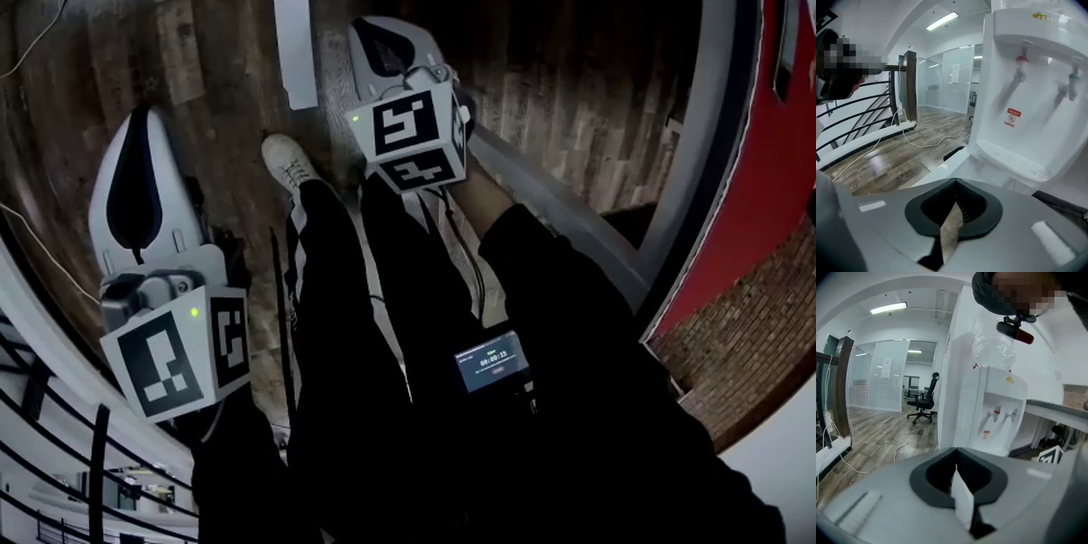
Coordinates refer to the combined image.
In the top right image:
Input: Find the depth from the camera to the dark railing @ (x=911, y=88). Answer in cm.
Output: about 109.2cm
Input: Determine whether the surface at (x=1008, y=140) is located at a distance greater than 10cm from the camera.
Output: yes
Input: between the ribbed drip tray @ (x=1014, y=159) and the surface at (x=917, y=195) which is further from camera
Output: the ribbed drip tray @ (x=1014, y=159)
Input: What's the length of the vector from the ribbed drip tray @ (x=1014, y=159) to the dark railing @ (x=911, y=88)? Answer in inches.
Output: about 57.8in
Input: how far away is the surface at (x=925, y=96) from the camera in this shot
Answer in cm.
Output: about 359.1cm
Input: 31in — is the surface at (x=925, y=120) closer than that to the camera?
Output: no
